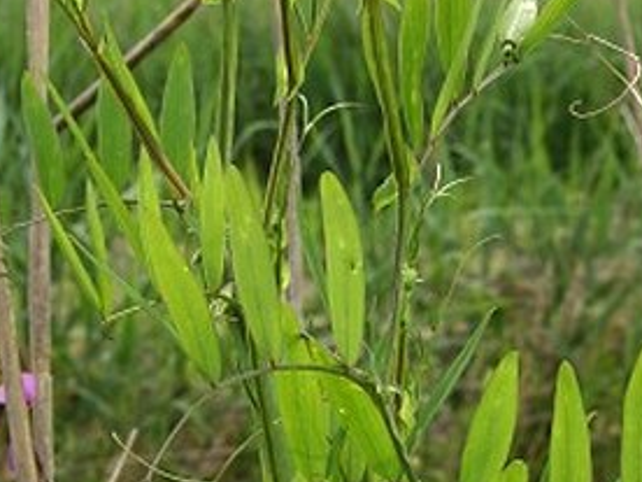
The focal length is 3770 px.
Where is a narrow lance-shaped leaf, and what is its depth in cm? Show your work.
Position in the image: (175, 282)
Endpoints: (140, 161), (212, 380)
Size in pixels = sqrt((212 - 140)**2 + (380 - 161)**2) = 231 px
Real size ~ 4.6 cm
Depth = focal length * real size / size in pixels = 3770 * 4.6 / 231 = 75.1 cm
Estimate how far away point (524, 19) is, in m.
0.790
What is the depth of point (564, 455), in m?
0.785
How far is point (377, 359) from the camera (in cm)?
81.1
